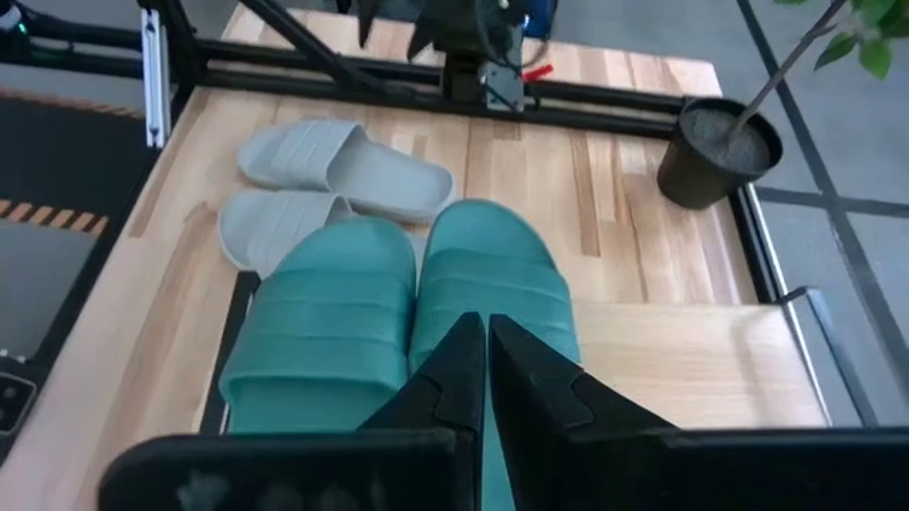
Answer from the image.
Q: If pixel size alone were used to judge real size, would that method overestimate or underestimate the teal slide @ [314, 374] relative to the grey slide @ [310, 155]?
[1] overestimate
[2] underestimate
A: 1
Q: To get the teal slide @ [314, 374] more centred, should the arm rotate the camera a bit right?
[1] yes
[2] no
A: 2
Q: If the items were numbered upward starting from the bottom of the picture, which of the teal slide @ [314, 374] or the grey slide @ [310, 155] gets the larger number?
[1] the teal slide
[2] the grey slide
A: 2
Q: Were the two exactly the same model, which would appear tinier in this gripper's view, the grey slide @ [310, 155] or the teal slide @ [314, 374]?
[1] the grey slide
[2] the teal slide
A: 1
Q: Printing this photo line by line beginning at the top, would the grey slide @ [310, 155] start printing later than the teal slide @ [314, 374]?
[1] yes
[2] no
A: 2
